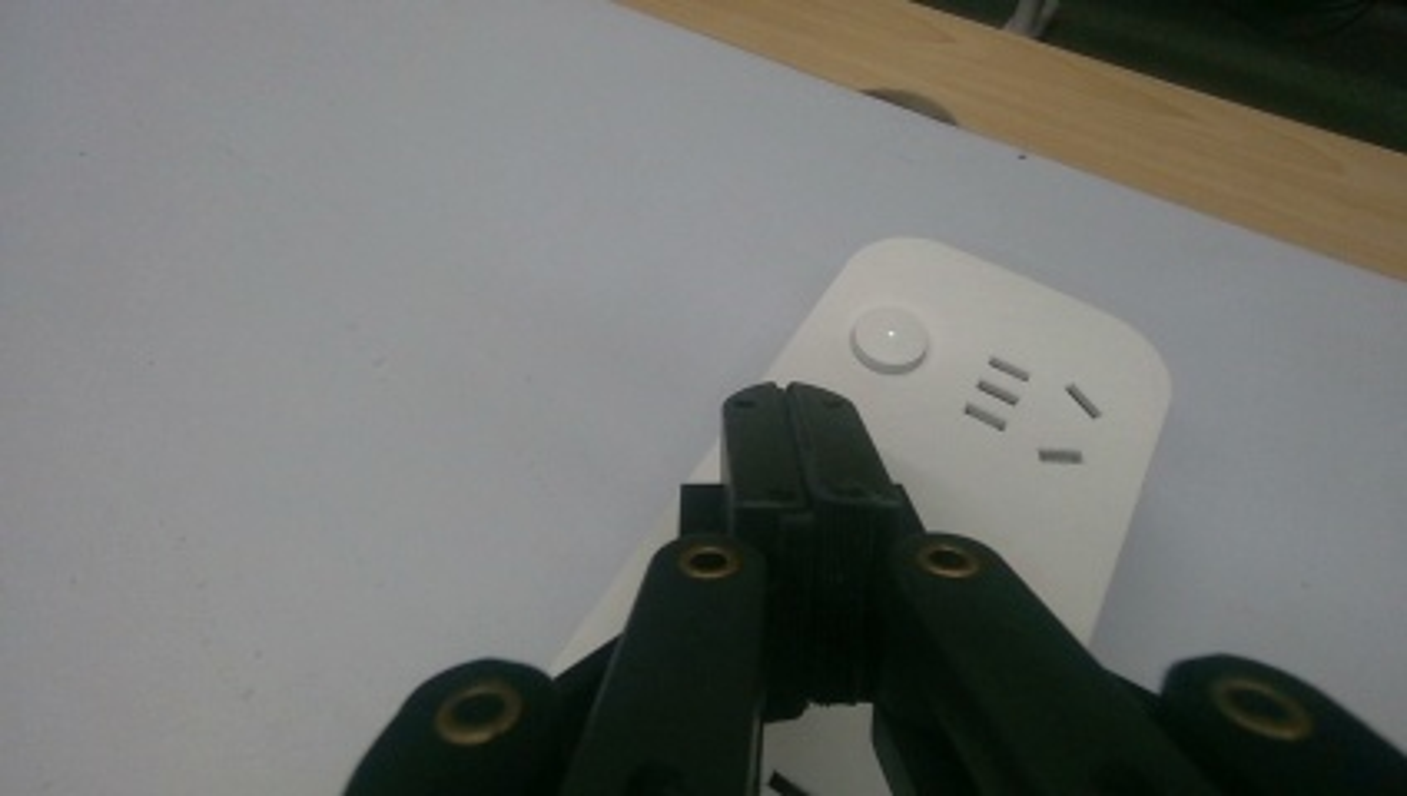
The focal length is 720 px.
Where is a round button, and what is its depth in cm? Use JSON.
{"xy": [894, 339], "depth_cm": 13.9}
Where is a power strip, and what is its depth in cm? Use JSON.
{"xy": [1063, 432], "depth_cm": 13.0}
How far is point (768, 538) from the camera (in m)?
0.075
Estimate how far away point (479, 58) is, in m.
0.242
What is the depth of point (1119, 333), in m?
0.141
